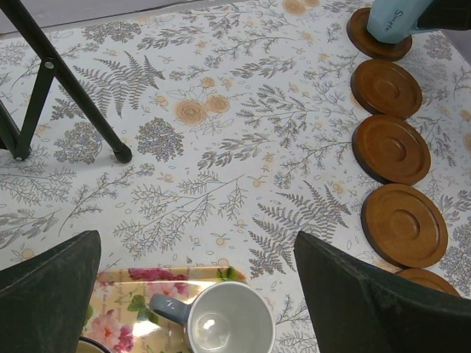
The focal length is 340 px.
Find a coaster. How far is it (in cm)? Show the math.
Pixel: (390, 150)
Endpoints: (362, 122), (419, 179)
Apparent span = √((419 - 362)² + (179 - 122)²) = 81 px
Real span ≈ 10.6 cm
Depth = focal length × real span / apparent span = 340 × 10.6 / 81 = 44.5 cm
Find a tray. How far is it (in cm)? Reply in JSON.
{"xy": [150, 349], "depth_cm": 31.5}
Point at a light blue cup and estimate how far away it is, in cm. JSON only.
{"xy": [396, 11], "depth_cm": 47.7}
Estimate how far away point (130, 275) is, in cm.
33.3
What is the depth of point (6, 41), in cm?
43.7
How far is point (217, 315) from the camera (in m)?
0.310
